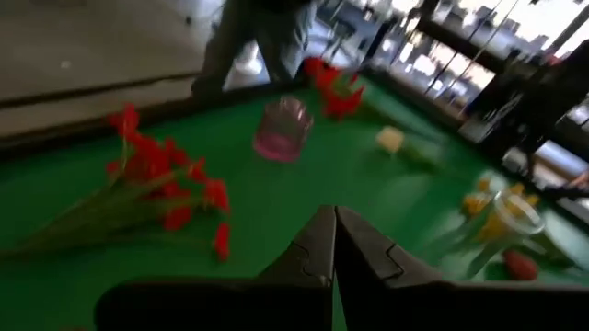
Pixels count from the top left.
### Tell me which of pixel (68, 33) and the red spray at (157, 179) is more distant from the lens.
Pixel (68, 33)

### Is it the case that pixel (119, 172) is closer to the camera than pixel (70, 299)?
No

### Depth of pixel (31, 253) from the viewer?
Approx. 236 millimeters

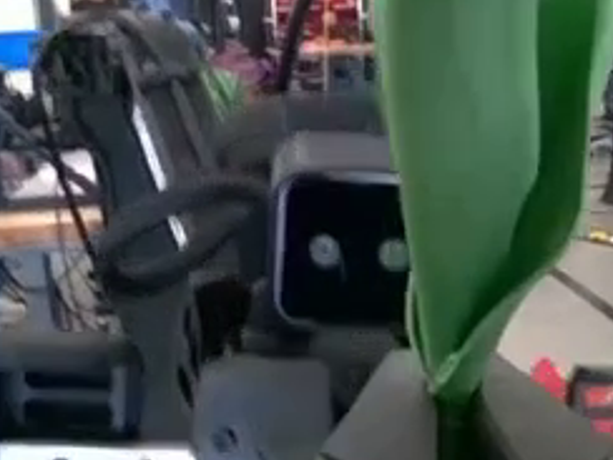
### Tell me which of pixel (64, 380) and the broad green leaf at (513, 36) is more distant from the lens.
Pixel (64, 380)

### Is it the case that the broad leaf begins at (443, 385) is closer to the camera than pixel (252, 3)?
Yes

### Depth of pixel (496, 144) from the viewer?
Approx. 86 millimeters

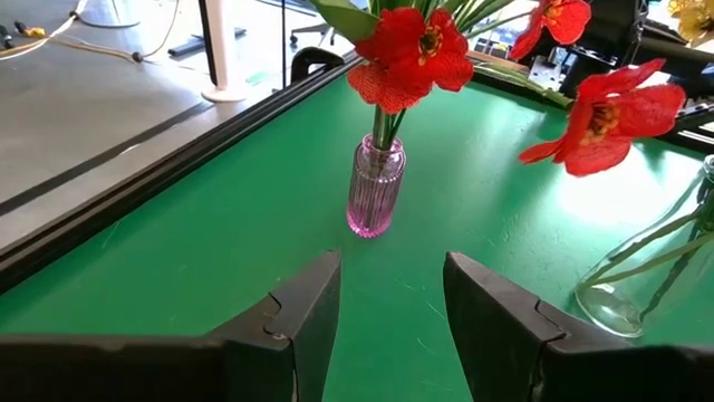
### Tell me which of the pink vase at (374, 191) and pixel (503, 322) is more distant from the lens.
The pink vase at (374, 191)

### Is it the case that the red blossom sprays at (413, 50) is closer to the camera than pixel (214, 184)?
Yes

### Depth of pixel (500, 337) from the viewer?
Approx. 72 millimeters

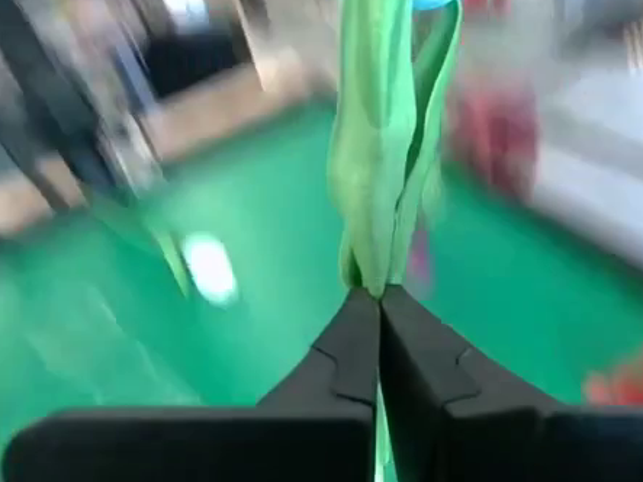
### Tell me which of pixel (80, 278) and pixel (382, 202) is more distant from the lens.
Pixel (80, 278)

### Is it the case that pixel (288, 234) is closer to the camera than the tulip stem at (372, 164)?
No

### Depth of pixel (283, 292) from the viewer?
Approx. 493 millimeters

